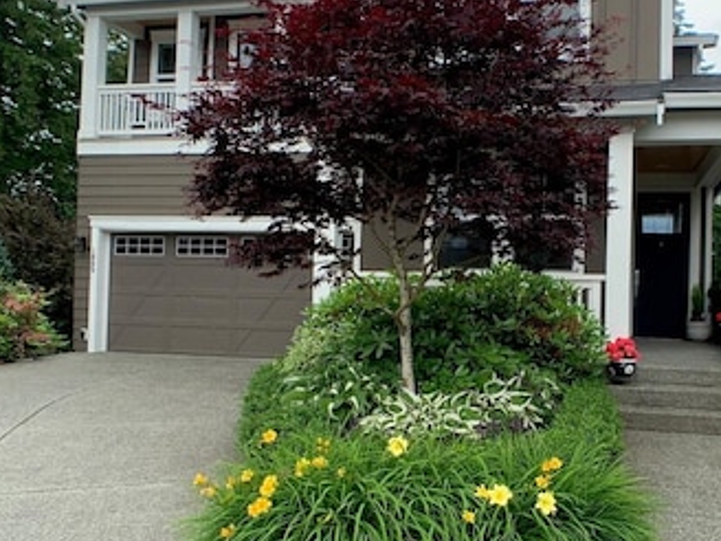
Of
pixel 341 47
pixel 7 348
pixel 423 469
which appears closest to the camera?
pixel 423 469

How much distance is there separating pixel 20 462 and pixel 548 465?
4.35 metres

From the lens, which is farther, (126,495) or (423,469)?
(126,495)

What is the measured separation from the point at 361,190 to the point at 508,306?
1.91m

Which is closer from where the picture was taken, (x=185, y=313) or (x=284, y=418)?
(x=284, y=418)

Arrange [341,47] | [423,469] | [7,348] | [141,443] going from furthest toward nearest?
1. [7,348]
2. [141,443]
3. [341,47]
4. [423,469]

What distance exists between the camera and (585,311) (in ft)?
21.4

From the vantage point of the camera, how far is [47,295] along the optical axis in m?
12.4

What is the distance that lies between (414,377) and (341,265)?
1.13 meters

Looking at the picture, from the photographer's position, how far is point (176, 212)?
11.2 m

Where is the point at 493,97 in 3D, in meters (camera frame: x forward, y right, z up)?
(4.69, 0.95, 1.21)

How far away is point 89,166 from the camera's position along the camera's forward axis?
11.7 meters

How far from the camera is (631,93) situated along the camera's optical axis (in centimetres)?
751

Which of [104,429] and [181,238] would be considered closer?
[104,429]

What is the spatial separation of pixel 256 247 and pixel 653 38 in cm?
588

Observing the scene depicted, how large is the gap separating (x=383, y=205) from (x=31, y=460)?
11.2 feet

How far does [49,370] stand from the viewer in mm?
9891

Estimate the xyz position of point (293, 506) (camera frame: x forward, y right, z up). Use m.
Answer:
(3.35, -0.30, -1.13)

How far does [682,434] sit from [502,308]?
6.38 ft

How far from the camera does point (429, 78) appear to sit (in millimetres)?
4775

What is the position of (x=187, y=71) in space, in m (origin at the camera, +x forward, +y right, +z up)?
(11.37, -2.65, 3.16)

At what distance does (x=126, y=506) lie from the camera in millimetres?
4660

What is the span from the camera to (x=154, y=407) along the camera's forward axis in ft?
24.3
